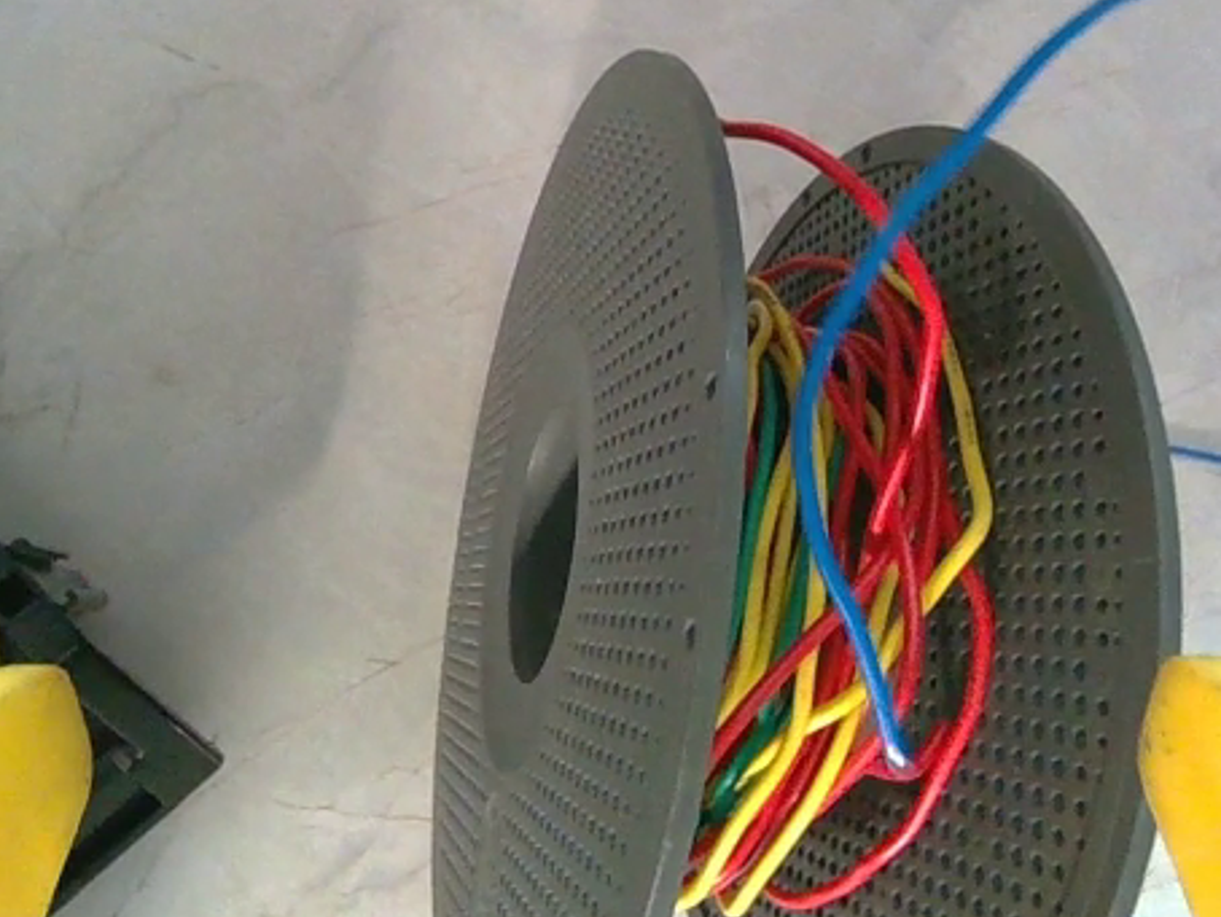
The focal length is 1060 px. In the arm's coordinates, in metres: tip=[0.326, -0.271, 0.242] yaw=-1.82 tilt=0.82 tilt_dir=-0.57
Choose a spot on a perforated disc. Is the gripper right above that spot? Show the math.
Perforated disc: at (622, 740)
Going straight down, the gripper lands at: (360, 681)
Gap right in the image ≈ 0.018 m
Gap up in the image ≈ -0.006 m
Image right, in the arm's axes = (cos(yaw), sin(yaw)) = (cos(-1.82), sin(-1.82)) = (-0.247, -0.969)
Image up, in the arm's axes = (-sin(yaw), cos(yaw)) = (0.969, -0.247)
Move = gap right · image right + gap up · image up = 0.018 · (-0.247, -0.969) + (-0.006) · (0.969, -0.247) = (-0.010, -0.016) m
Goal = tip + move = (0.326, -0.271) + (-0.010, -0.016) = (0.316, -0.287) m
Length of the move = √((-0.010)² + (-0.016)²) = 0.019 m
Lined up (within 0.02 m)? 0.019 < 0.02, so yes
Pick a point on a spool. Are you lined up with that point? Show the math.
Spool: at (646, 560)
Going straight down, the gripper lands at: (360, 681)
Gap right in the image ≈ 0.021 m
Gap up in the image ≈ 0.018 m
Image right, in the arm's axes = (cos(yaw), sin(yaw)) = (cos(-1.82), sin(-1.82)) = (-0.247, -0.969)
Image up, in the arm's axes = (-sin(yaw), cos(yaw)) = (0.969, -0.247)
Move = gap right · image right + gap up · image up = 0.021 · (-0.247, -0.969) + 0.018 · (0.969, -0.247) = (0.012, -0.025) m
Goal = tip + move = (0.326, -0.271) + (0.012, -0.025) = (0.338, -0.296) m
Length of the move = √(0.012² + (-0.025)²) = 0.028 m
Lined up (within 0.02 m)? 0.028 ≥ 0.02, so no
